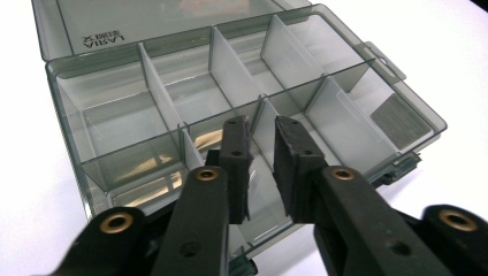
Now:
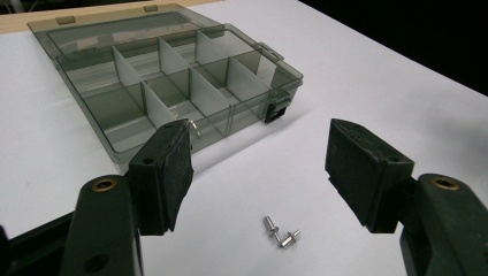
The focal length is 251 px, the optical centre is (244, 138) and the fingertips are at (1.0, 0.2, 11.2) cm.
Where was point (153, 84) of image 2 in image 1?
[199, 125]
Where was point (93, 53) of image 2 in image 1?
[112, 47]
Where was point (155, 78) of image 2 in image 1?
[204, 118]
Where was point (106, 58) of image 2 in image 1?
[129, 59]
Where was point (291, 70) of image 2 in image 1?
[425, 110]
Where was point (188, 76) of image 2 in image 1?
[255, 107]
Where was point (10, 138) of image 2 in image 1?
out of view
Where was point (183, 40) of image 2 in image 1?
[250, 29]
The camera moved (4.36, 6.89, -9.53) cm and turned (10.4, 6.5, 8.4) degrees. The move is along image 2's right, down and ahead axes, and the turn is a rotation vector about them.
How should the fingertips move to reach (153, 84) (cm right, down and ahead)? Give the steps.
Match in image 1: (199, 125)
Lens distortion: small
Corrected for the turn = (199, 125) rotated by (-10.4, -6.5, -8.4) degrees = (170, 180)
Disparity in y = 180 - 84 = 96 px
Pixels from centre = 180 - 138 = 42 px
Depth = (focal length * move down - pixels from centre * move ahead) / disparity = (251 * 6.89 - 42 * (-9.53)) / 96 = (1729.39 - (-400.26)) / 96 = 2129.65 / 96 = 22.2 cm
Right of the camera = (x - centre x) * depth / focal length = (153 - 244) * 22.2 / 251 = -8.0 cm
Down from the camera = (y - centre y) * depth / focal length = (84 - 138) * 22.2 / 251 = -4.8 cm
Offset = (right, down, depth) - fingertips = (-8.0, -4.8, 22.2) - (1.0, 0.2, 11.2) = (-9.0, -5.0, 11.0) cm
Would the fingertips close on that exact spot? no
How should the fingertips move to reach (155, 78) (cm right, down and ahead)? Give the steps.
Match in image 1: (204, 118)
Lens distortion: small
Corrected for the turn = (204, 118) rotated by (-10.4, -6.5, -8.4) degrees = (175, 172)
Disparity in y = 172 - 78 = 94 px
Pixels from centre = 172 - 138 = 34 px
Depth = (focal length * move down - pixels from centre * move ahead) / disparity = (251 * 6.89 - 34 * (-9.53)) / 94 = (1729.39 - (-324.02)) / 94 = 2053.41 / 94 = 21.8 cm
Right of the camera = (x - centre x) * depth / focal length = (155 - 244) * 21.8 / 251 = -7.7 cm
Down from the camera = (y - centre y) * depth / focal length = (78 - 138) * 21.8 / 251 = -5.2 cm
Offset = (right, down, depth) - fingertips = (-7.7, -5.2, 21.8) - (1.0, 0.2, 11.2) = (-8.7, -5.4, 10.6) cm
Would the fingertips close on that exact spot? no
